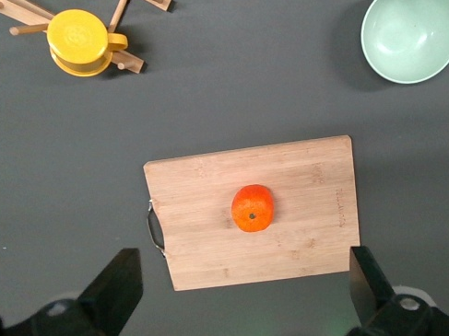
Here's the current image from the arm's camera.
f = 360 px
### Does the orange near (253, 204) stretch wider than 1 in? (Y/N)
Y

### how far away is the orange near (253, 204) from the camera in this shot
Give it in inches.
The distance from the camera to the orange near (253, 204) is 20.7 in.

